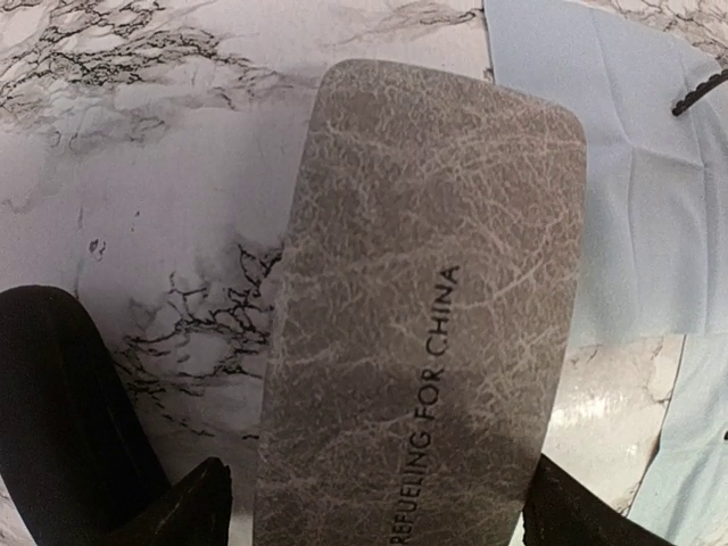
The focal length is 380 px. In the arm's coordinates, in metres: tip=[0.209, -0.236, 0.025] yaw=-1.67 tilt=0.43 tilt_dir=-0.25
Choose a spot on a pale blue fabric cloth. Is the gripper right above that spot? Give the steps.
Pale blue fabric cloth: pixel (653, 275)
Going straight down, the gripper lands at: (374, 480)
Error right in the image ≈ 0.104 m
Error up in the image ≈ 0.053 m
Image right, in the arm's axes = (cos(yaw), sin(yaw)) = (cos(-1.67), sin(-1.67)) = (-0.099, -0.995)
Image up, in the arm's axes = (-sin(yaw), cos(yaw)) = (0.995, -0.099)
Move = error right × image right + error up × image up = 0.104 × (-0.099, -0.995) + 0.053 × (0.995, -0.099) = (0.042, -0.109) m
Target = tip + move = (0.209, -0.236) + (0.042, -0.109) = (0.251, -0.345) m
Distance to move = √(0.042² + (-0.109)²) = 0.117 m
Lined up (within 0.02 m)? 0.117 ≥ 0.02, so no
